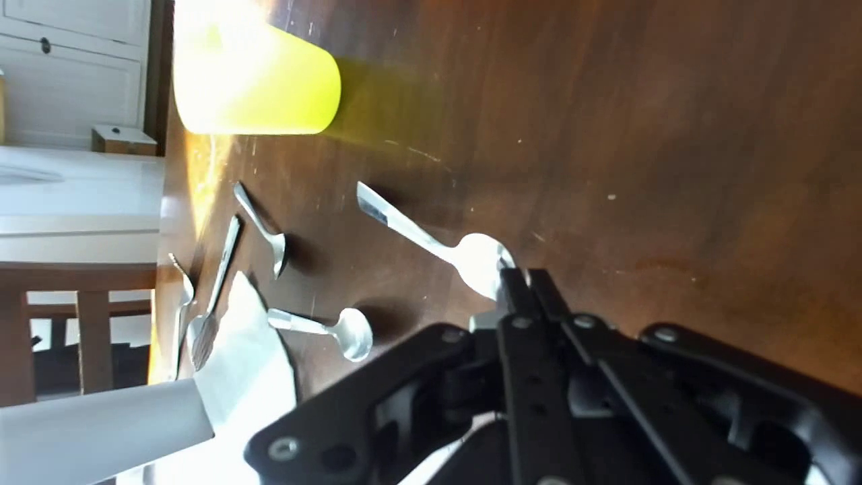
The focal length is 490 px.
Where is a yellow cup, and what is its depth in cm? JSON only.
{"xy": [256, 78], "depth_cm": 28.9}
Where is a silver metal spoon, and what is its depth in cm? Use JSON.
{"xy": [277, 240], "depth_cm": 39.9}
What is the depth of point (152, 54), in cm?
262.7
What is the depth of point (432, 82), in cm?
27.4
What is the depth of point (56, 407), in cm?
44.2
